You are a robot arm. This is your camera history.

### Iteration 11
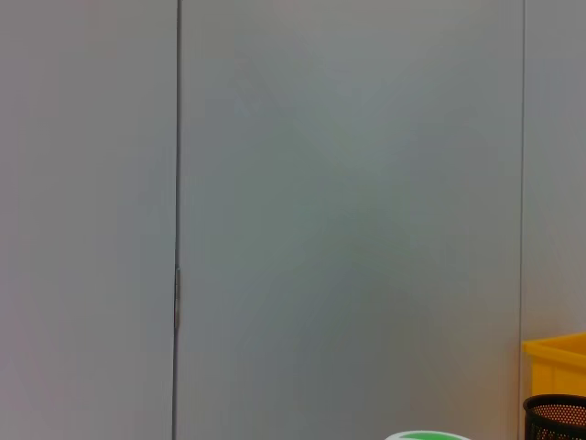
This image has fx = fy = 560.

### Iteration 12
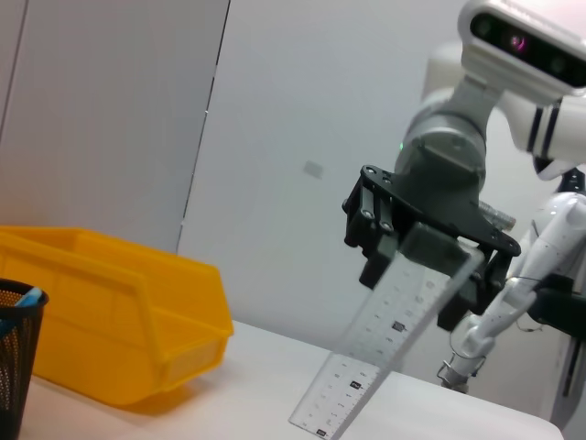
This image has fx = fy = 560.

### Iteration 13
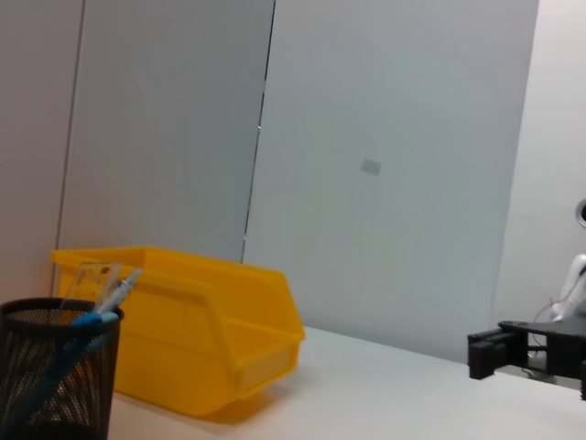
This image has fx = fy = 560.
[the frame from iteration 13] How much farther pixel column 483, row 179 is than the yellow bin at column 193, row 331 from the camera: 341 mm.
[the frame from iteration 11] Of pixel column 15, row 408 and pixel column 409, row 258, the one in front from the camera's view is pixel column 15, row 408.
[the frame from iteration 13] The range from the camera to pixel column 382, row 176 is 867 mm.
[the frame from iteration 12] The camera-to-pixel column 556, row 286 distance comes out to 1880 mm.
